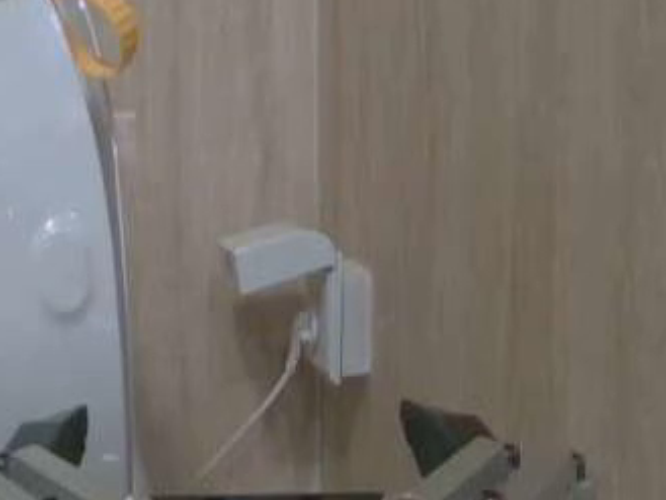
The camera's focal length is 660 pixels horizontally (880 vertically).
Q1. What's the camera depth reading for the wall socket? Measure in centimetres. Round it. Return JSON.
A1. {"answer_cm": 76}

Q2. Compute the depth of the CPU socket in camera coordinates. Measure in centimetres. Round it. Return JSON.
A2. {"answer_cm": null}

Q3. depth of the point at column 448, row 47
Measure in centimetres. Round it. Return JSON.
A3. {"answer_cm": 64}

